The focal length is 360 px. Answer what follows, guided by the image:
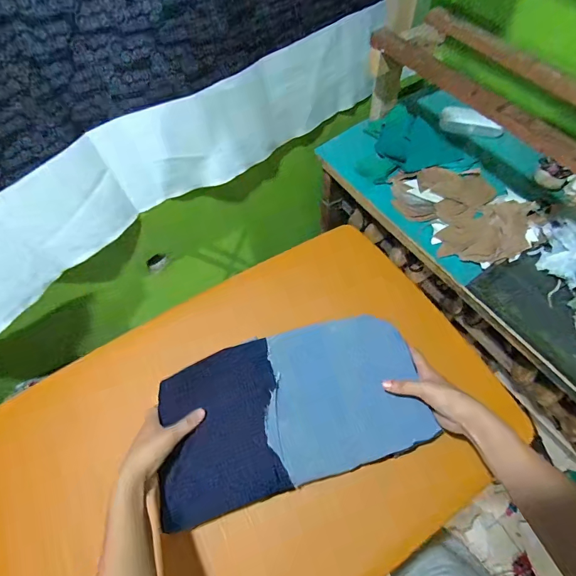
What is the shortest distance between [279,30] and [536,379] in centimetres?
92.0

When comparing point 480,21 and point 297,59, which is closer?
point 297,59

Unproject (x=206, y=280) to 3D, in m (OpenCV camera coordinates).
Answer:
(-0.270, -0.024, 1.195)

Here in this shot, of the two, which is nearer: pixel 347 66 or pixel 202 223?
pixel 347 66

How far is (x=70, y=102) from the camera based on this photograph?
0.599 metres

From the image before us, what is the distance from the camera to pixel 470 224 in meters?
0.791

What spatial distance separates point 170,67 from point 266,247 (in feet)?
2.177

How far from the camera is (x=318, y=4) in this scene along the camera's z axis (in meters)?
0.701

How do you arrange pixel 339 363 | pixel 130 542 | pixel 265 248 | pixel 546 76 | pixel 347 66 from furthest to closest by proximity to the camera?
pixel 265 248 > pixel 347 66 > pixel 546 76 > pixel 339 363 > pixel 130 542

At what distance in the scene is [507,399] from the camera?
567 mm

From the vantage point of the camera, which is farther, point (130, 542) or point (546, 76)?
point (546, 76)

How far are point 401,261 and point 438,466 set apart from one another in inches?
22.39

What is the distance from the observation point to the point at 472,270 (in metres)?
0.743

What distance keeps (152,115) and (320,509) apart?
764 millimetres

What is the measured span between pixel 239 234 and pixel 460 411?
0.870 meters

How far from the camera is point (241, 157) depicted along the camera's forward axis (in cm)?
86.6

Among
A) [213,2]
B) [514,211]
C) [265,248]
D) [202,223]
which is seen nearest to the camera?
[213,2]

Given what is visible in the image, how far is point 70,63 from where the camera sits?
1.834 feet

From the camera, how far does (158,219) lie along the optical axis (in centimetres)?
90.7

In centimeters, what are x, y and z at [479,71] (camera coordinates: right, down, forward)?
(49.4, -55.9, 93.6)

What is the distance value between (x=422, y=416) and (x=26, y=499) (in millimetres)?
575

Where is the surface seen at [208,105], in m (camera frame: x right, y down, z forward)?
(-0.159, -0.364, 0.720)

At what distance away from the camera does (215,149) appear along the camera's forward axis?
2.642ft
